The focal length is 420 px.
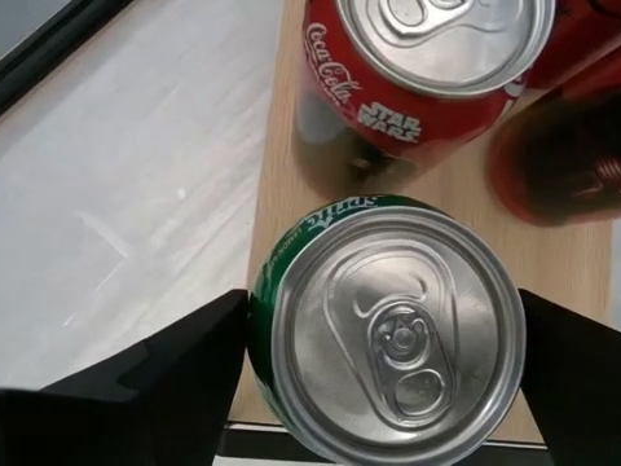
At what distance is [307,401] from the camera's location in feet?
0.268

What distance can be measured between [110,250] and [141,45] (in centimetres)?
17.8

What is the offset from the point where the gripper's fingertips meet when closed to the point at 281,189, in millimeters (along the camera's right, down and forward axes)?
(-27, -42, 106)

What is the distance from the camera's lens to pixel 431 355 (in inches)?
3.31

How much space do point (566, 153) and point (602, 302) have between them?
0.109 m

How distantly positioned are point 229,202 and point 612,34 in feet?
0.901

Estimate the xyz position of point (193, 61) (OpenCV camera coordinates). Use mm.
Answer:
(-102, -149, 366)

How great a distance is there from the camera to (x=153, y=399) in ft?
0.210

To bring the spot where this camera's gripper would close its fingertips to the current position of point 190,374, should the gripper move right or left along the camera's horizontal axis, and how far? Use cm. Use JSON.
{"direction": "left", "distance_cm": 3.4}

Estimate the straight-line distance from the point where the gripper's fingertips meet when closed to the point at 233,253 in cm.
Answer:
25.5

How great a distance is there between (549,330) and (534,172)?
12.1cm

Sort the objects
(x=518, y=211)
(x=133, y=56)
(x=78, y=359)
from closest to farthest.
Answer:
(x=518, y=211) → (x=78, y=359) → (x=133, y=56)

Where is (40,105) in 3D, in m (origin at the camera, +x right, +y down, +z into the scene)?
(-0.224, -0.106, 0.351)

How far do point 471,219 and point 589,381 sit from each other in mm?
160

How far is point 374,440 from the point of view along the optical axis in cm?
8.1

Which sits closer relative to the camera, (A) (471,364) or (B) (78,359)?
(A) (471,364)

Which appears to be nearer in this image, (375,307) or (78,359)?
(375,307)

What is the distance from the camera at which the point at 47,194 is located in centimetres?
34.4

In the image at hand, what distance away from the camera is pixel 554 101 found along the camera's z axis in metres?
0.170

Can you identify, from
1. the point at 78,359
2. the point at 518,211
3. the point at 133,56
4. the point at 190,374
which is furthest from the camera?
the point at 133,56

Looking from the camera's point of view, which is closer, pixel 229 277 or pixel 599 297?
pixel 599 297

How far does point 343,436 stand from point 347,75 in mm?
81

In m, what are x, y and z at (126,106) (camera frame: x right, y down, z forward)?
(-0.156, -0.107, 0.357)

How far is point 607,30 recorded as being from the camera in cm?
16.9

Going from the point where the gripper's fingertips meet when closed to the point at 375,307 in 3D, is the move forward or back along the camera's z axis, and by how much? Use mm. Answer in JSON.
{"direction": "back", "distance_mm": 25}

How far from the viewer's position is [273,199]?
0.214 meters

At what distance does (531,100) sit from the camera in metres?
0.228
